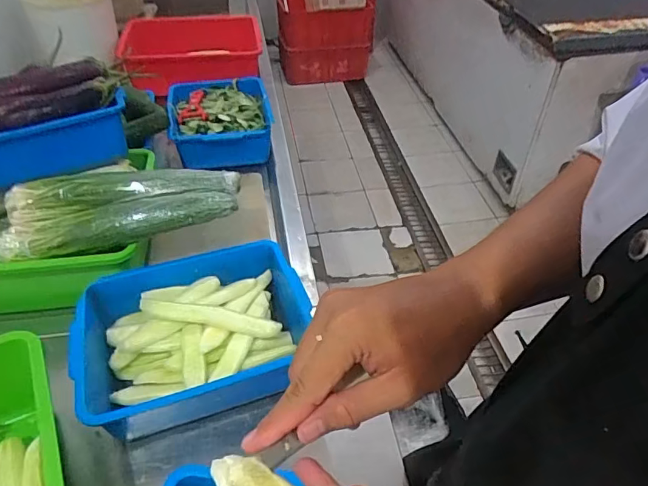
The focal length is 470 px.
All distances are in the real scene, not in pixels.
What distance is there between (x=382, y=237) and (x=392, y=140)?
2.795ft

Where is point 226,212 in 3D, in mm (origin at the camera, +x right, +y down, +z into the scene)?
(-149, -46, 728)

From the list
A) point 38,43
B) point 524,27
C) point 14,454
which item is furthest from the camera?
point 524,27

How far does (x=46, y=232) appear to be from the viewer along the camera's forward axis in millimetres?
694

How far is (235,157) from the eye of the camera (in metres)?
1.079

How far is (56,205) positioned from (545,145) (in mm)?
1962

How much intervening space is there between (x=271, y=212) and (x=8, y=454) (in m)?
0.609

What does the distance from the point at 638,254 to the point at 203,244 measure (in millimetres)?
802

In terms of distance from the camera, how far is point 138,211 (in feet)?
2.299

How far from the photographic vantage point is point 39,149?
74.1cm

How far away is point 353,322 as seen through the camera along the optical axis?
28.2 cm

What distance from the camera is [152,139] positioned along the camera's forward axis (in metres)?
1.037

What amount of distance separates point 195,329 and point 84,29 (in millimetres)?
891

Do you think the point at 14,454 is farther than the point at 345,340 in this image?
Yes

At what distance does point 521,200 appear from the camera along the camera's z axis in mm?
2178

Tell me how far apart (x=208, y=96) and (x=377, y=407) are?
3.400 feet

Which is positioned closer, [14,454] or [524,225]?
[524,225]

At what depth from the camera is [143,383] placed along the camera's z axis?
64.0 centimetres

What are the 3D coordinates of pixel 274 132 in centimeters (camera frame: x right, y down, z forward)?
(-11.4, -25.2, 108.3)

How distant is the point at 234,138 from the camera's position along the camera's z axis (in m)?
1.031

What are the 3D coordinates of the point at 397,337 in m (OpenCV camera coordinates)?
(0.044, 0.056, 0.283)

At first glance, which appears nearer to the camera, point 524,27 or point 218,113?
point 218,113

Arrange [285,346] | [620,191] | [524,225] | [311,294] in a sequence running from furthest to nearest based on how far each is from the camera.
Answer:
[311,294], [285,346], [524,225], [620,191]
